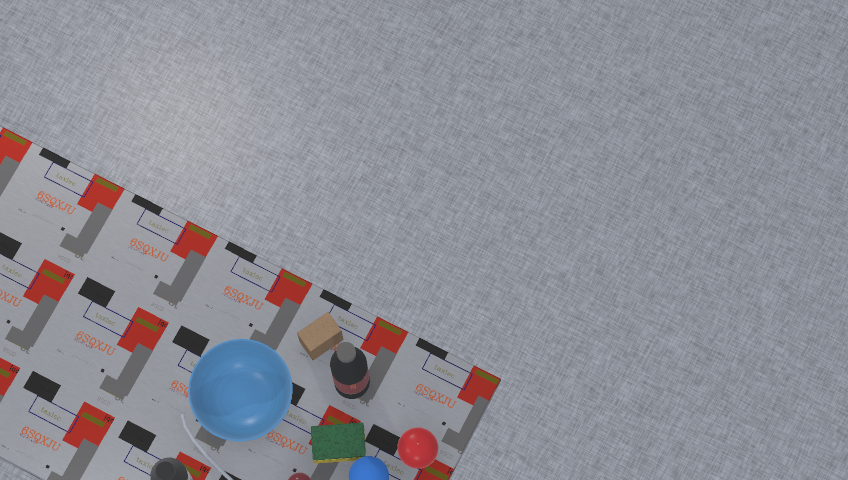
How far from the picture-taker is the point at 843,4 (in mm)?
4812

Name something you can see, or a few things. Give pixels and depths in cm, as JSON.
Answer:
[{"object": "box", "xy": [320, 336], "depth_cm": 357.4}, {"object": "bottle", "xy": [350, 371], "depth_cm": 345.8}]

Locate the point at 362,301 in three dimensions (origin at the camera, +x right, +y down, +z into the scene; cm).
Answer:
(-13.2, 13.2, 463.7)

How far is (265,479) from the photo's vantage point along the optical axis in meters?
3.580

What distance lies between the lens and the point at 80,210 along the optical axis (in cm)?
371.0

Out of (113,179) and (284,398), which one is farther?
(113,179)

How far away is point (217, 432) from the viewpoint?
3.557 metres

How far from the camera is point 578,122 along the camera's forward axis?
474.3 cm

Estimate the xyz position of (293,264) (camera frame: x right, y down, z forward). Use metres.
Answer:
(-0.282, 0.053, 4.661)

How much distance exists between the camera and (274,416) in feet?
11.761

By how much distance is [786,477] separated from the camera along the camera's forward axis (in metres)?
4.526

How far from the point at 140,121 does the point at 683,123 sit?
1.195 metres

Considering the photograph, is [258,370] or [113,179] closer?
[258,370]

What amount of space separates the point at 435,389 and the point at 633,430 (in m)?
1.039

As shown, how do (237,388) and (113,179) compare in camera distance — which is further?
(113,179)

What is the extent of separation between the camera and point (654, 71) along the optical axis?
477.3cm

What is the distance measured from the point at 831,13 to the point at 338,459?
1.844m

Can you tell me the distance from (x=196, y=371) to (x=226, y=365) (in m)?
0.065
